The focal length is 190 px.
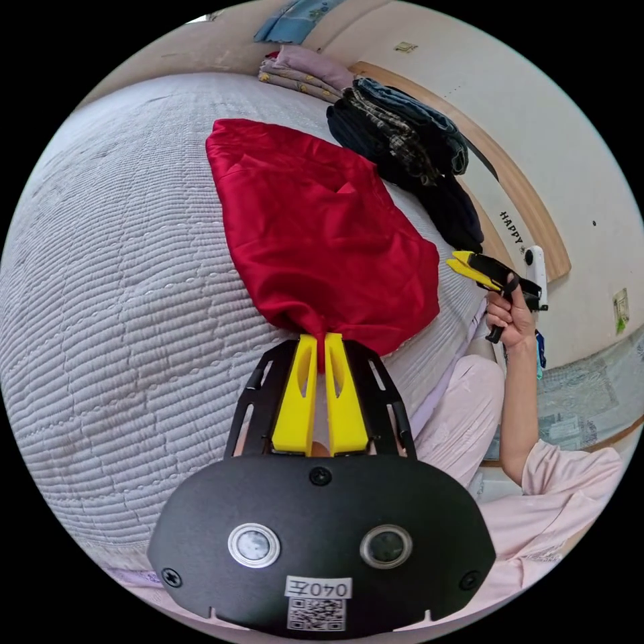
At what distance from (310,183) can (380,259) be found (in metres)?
0.18

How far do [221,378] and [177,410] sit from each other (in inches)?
2.01

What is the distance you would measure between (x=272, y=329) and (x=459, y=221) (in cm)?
86.5

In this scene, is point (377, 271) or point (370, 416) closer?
point (370, 416)

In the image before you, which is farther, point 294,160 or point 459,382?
point 459,382

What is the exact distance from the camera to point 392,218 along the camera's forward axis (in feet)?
1.26

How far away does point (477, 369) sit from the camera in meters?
0.36

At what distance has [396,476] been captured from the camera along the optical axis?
4.4 centimetres

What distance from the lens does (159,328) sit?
12.9 centimetres

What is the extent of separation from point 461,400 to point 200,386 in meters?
0.48

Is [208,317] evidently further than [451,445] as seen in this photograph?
No

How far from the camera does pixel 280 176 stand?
0.23 meters

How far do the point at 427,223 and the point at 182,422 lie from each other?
0.89 m

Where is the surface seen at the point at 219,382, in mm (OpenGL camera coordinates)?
(-95, -49, -152)

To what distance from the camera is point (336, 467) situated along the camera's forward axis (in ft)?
0.16

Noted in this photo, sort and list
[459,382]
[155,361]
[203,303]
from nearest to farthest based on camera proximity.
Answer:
[155,361]
[203,303]
[459,382]

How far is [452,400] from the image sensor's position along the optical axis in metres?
0.36

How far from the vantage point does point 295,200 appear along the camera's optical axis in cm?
23.8

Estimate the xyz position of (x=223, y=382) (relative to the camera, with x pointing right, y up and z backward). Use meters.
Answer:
(-0.092, -0.049, -0.154)

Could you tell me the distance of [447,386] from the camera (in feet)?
1.24

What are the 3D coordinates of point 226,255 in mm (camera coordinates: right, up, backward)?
(-106, 79, -180)

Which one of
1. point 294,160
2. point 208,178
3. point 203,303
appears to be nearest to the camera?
point 203,303

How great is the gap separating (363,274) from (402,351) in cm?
14.0
